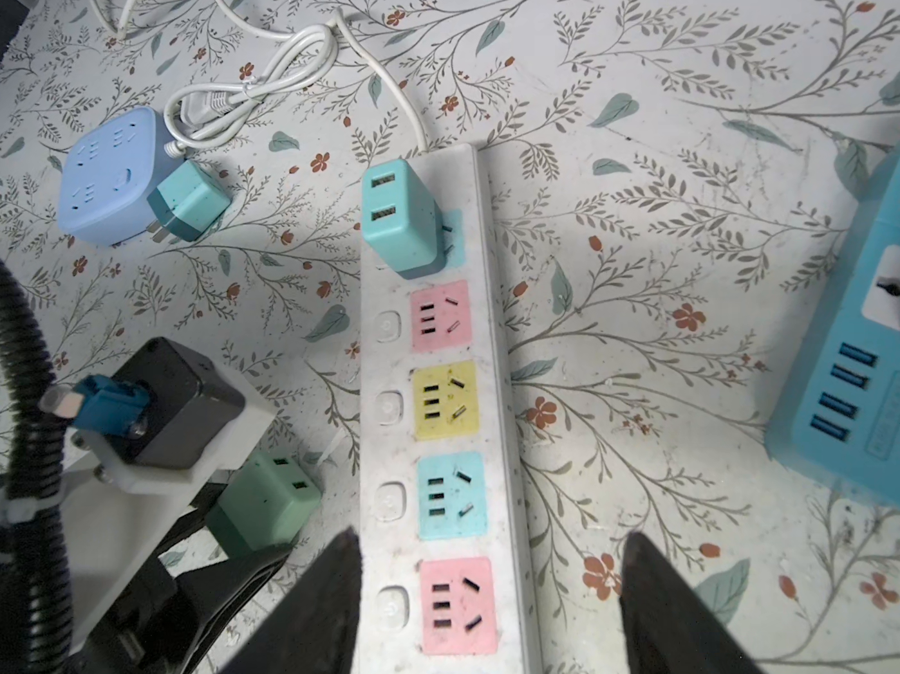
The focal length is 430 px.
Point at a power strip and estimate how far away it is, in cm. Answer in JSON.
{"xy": [447, 611], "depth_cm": 18.9}
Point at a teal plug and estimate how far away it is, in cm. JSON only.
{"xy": [189, 201], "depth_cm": 32.1}
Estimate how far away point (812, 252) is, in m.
0.220
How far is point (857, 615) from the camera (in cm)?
17.6
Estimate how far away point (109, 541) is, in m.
0.143
